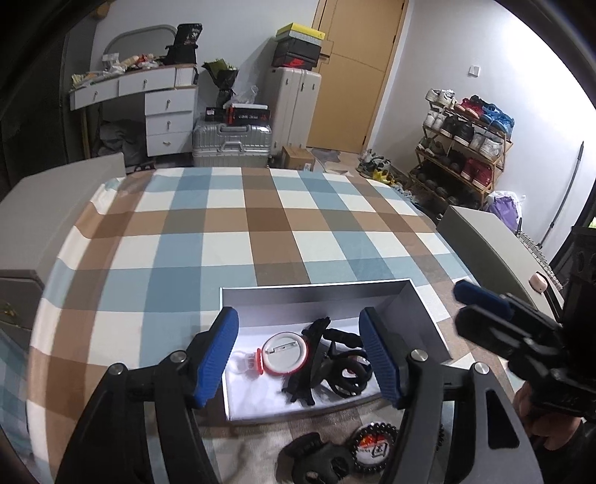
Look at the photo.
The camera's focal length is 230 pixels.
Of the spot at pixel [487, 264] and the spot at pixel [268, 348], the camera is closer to the spot at pixel [268, 348].
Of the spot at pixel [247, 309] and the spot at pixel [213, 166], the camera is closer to the spot at pixel [247, 309].
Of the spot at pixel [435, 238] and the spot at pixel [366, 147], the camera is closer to the spot at pixel [435, 238].
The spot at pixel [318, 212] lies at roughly three hundred ninety-two millimetres from the camera.
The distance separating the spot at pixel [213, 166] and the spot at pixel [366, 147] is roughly one thousand seven hundred thirty-nine millimetres.
